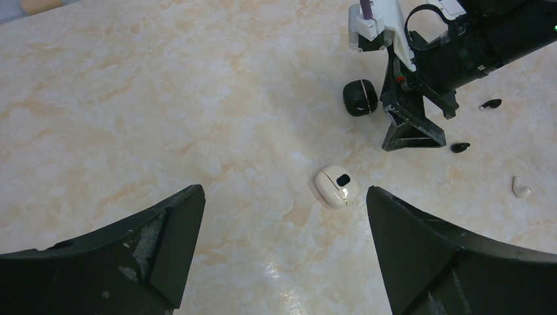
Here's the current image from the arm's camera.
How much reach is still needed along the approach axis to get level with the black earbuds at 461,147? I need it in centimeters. 19.3 centimeters
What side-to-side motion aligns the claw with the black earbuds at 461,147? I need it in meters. right 0.256 meters
